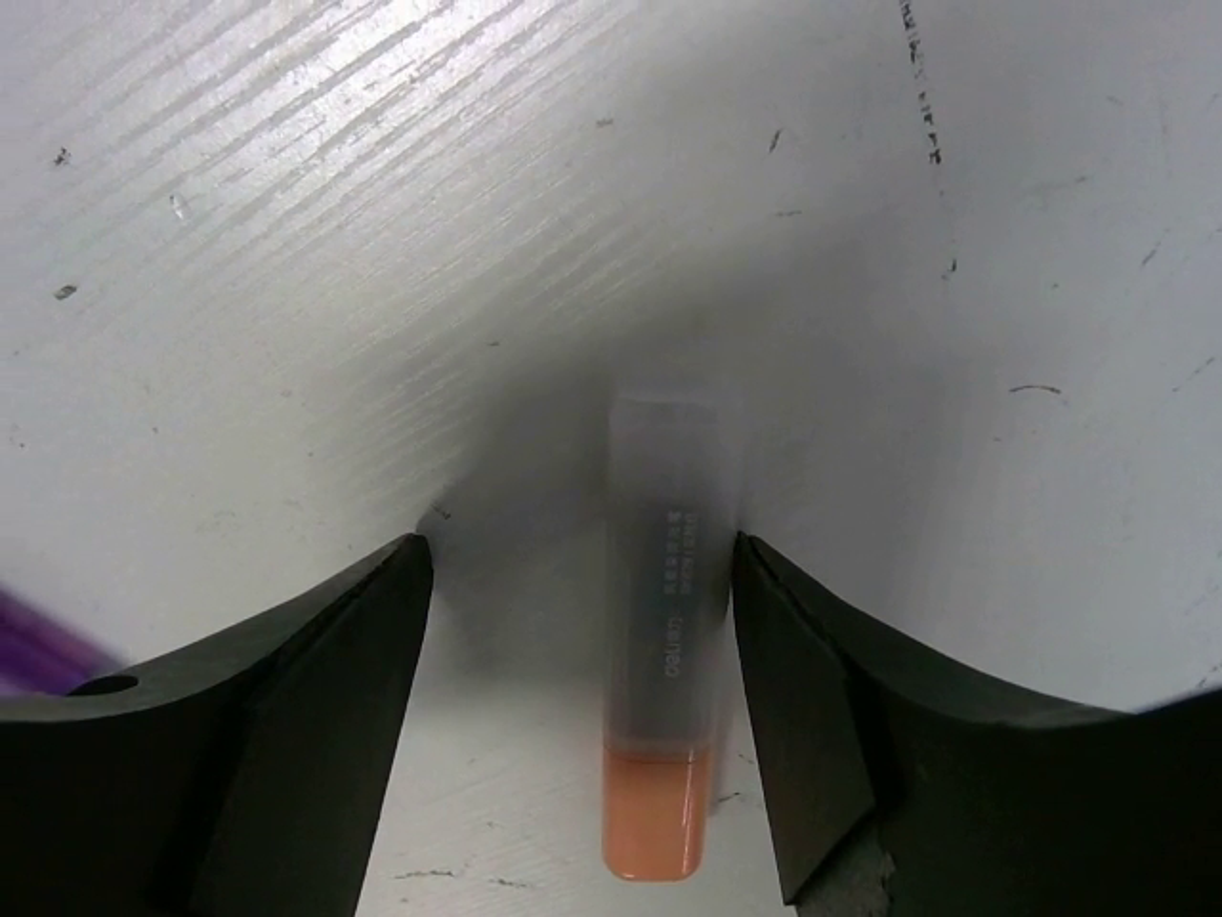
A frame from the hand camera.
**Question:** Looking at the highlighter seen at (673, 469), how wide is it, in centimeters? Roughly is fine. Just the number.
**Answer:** 2

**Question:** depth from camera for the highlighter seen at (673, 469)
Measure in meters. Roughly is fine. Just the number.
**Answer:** 0.13

